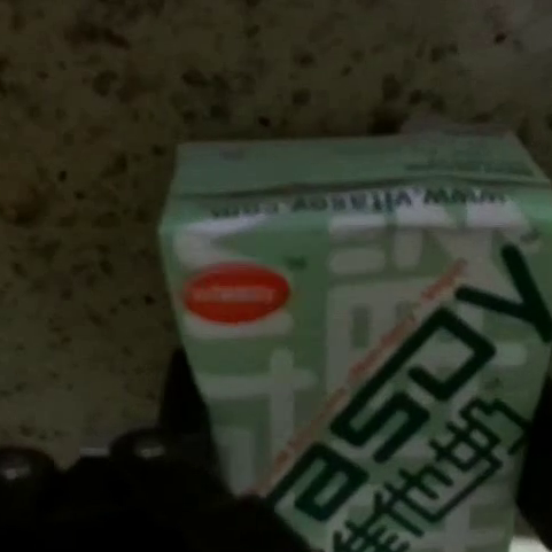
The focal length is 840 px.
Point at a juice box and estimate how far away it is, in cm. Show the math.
Location: (363, 250)
Edges: (194, 373), (550, 349)
Span in the image = sqrt((550 - 194)**2 + (373 - 349)**2) = 357 px
True span ~ 5.8 cm
Distance from the camera = focal length * true span / span in the image = 840 * 5.8 / 357 = 13.6 cm
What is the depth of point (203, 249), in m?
0.129
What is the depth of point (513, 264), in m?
0.128
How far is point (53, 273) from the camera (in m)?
0.184
